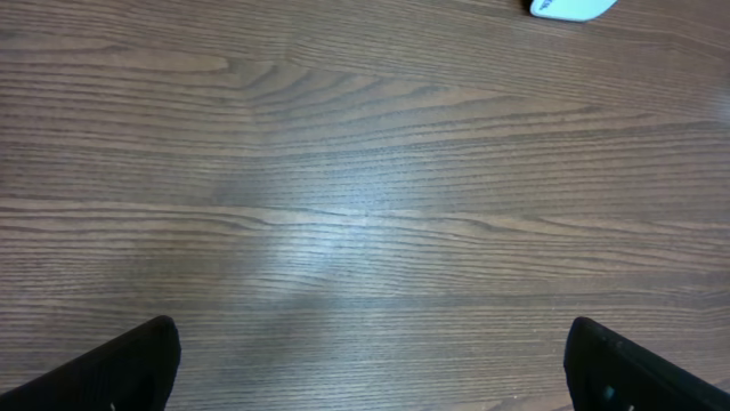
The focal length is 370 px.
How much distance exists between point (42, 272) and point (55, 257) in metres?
0.01

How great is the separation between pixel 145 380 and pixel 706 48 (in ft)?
2.04

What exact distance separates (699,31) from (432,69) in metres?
0.36

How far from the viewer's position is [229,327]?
27.7cm

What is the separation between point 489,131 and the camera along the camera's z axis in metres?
0.35

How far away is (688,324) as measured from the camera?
38.1cm

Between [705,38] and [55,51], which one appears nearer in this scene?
[55,51]

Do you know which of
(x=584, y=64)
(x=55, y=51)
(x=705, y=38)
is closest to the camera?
(x=55, y=51)

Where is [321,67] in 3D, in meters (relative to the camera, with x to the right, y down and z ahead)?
(-0.040, -0.120, 0.318)

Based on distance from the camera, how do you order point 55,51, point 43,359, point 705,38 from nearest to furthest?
point 43,359 → point 55,51 → point 705,38

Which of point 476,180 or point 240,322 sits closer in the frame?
point 240,322

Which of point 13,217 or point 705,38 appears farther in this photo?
point 705,38

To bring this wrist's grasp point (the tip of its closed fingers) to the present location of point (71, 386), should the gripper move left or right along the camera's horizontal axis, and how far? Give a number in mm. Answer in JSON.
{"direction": "left", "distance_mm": 49}

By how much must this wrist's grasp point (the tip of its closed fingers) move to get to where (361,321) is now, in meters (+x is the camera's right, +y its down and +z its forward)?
(-0.004, 0.059, 0.205)

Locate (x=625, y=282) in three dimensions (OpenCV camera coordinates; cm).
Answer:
(26.0, 7.6, 36.9)

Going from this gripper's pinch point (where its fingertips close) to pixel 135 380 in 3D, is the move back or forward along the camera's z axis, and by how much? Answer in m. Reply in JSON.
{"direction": "back", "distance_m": 0.019}

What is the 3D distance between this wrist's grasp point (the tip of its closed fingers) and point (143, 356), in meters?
0.05

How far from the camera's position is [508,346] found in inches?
12.97

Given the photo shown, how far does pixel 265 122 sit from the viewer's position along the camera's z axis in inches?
11.84

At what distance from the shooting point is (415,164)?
1.077 feet

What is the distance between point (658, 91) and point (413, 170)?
31.5cm

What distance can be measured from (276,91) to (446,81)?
15.6cm

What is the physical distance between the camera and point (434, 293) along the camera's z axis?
31.8 cm

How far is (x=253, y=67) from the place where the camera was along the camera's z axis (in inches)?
11.96

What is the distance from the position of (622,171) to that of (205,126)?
1.333ft

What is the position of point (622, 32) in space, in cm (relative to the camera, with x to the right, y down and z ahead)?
(28.5, -19.5, 41.0)

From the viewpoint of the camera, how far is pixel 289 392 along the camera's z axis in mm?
282
